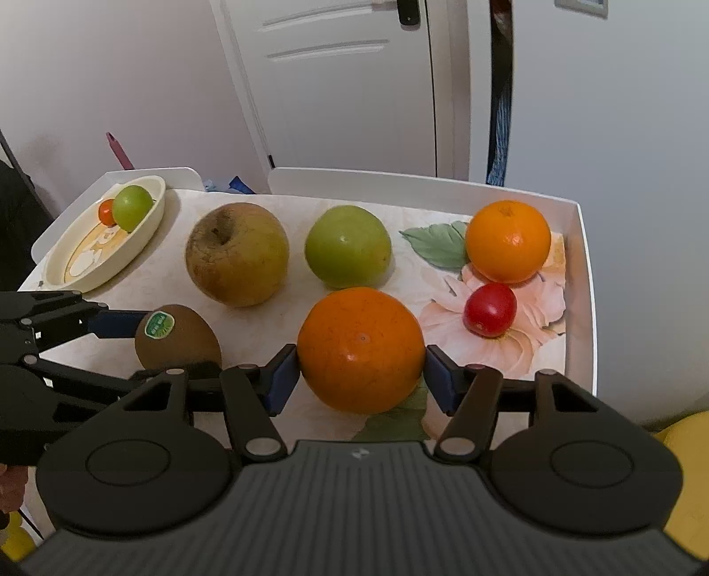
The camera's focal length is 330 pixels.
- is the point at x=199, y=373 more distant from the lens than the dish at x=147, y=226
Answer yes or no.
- no
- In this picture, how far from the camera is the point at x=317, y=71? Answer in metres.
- 1.030 m
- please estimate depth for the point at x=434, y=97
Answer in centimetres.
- 96.3 cm
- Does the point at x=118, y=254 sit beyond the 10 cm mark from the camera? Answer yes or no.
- yes
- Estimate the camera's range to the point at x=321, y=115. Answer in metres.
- 1.175 m
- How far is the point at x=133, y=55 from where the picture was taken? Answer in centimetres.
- 69.8 cm
